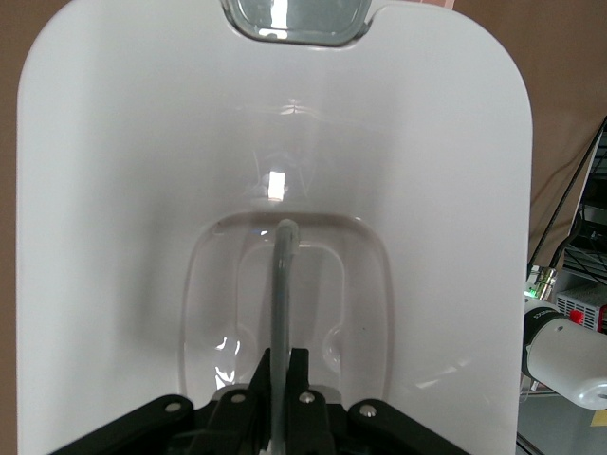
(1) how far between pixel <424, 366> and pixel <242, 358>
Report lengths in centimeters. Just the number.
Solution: 9.2
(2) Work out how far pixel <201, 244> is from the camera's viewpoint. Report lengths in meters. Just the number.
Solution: 0.176
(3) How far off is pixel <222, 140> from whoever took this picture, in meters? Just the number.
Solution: 0.171
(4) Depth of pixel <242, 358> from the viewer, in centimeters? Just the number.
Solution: 17.6
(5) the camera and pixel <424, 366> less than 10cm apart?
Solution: No
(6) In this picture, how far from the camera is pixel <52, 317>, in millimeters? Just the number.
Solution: 157
